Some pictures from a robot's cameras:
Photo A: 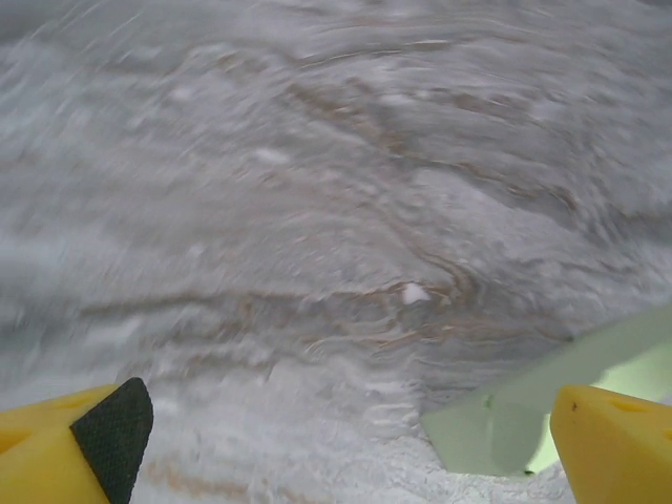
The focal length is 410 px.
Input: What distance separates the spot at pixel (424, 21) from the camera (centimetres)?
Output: 50.8 cm
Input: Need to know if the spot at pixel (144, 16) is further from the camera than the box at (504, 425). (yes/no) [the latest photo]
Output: yes
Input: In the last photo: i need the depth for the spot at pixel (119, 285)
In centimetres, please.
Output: 30.6 cm
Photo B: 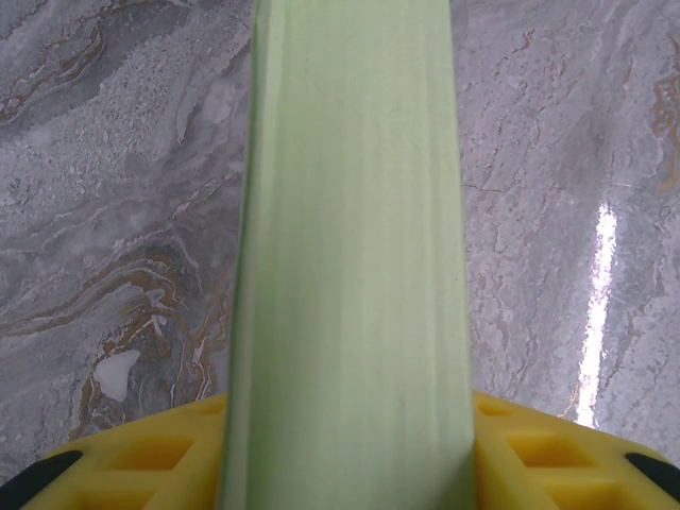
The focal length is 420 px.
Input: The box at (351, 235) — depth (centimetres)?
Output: 6.9 cm
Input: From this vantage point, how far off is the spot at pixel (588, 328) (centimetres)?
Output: 16.3 cm
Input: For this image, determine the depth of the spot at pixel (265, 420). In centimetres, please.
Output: 6.0 cm
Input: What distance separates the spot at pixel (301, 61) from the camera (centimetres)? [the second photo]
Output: 7.7 cm
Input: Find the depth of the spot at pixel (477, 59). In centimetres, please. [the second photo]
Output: 19.6 cm
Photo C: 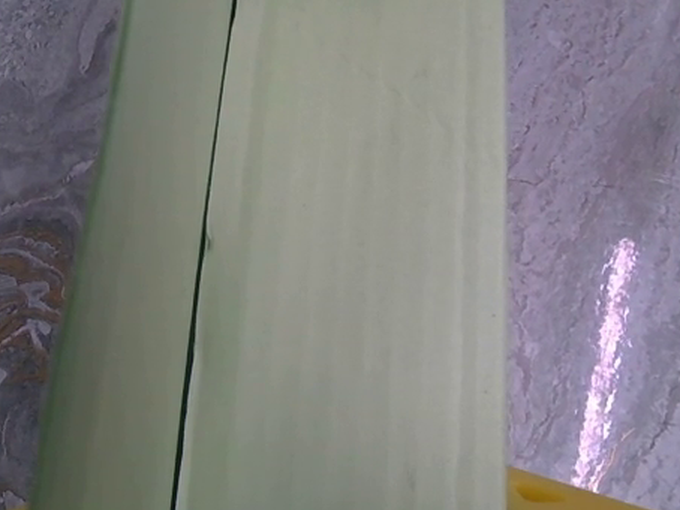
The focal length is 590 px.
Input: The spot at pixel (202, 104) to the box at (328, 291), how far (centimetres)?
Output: 2.7 cm
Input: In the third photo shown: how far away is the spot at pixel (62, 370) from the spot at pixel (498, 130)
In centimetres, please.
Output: 5.9 cm
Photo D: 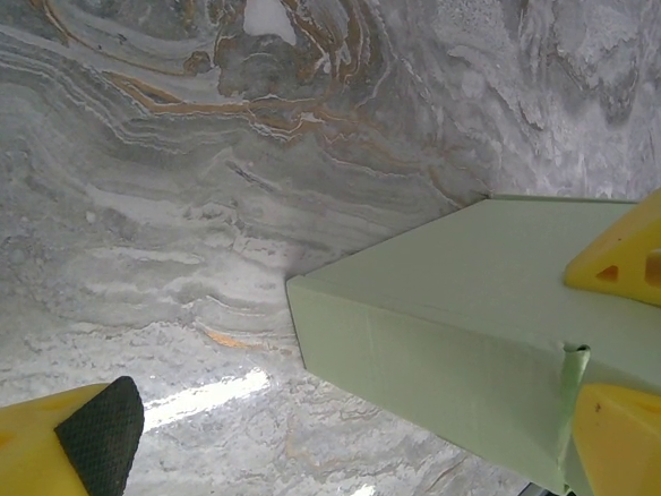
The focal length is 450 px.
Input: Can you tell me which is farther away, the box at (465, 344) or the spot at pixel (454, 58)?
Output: the spot at pixel (454, 58)
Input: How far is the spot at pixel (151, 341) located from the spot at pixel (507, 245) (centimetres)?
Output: 13.3 cm
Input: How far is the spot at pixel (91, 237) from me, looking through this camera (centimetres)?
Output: 12.4 cm
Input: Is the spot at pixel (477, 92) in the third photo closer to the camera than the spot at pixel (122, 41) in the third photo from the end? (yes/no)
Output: yes
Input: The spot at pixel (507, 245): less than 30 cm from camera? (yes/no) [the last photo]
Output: yes
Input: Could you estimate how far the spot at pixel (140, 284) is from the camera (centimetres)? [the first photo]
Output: 30.8 cm
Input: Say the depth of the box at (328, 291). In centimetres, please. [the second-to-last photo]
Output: 6.8 cm
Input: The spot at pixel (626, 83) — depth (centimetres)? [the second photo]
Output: 18.6 cm
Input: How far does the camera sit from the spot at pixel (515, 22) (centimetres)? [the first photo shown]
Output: 53.6 cm
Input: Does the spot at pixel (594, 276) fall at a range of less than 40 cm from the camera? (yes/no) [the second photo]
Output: yes
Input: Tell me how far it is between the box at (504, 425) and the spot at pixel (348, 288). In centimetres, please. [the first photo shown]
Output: 16.4 cm
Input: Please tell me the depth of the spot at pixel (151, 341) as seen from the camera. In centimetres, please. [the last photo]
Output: 13.7 cm
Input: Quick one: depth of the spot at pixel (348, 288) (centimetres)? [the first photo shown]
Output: 33.3 cm
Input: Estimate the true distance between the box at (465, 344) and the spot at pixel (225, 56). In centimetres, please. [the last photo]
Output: 11.6 cm
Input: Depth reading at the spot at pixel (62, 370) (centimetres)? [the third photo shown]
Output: 6.0 cm
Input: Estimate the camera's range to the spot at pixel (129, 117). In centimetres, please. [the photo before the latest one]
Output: 6.7 cm
